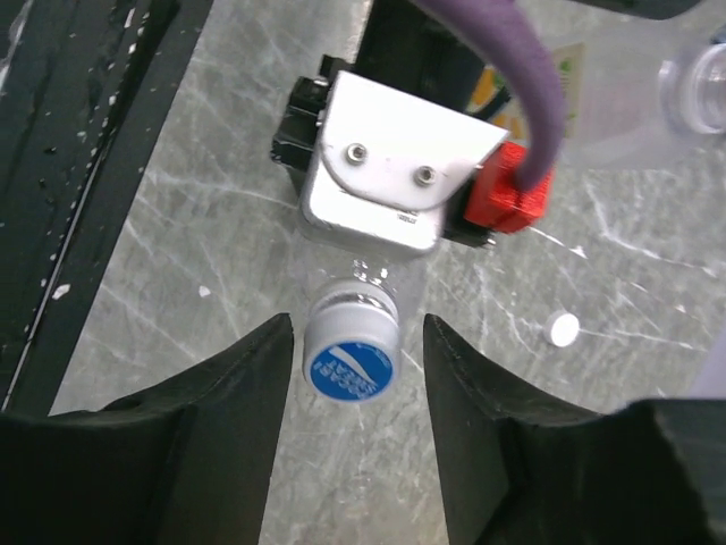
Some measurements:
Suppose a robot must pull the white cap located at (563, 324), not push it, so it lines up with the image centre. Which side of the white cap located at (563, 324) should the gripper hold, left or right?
left
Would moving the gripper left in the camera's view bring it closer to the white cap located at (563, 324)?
no
